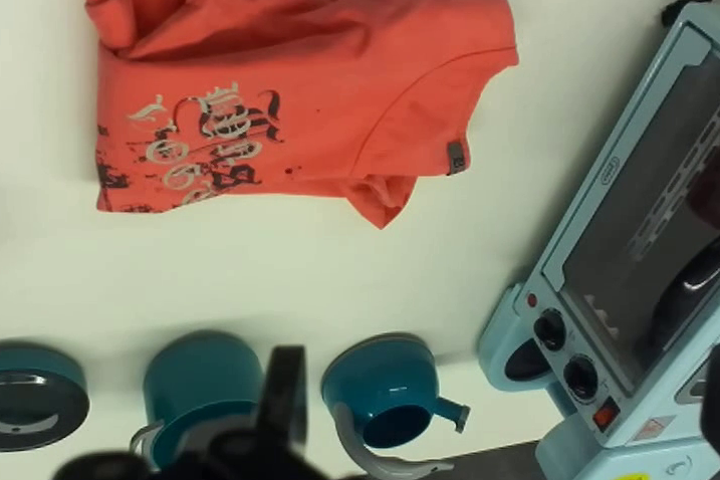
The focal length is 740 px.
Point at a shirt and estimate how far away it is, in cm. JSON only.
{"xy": [315, 87], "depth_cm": 45.6}
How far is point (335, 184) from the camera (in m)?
0.549
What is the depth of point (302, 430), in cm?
14.1
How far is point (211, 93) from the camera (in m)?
0.433
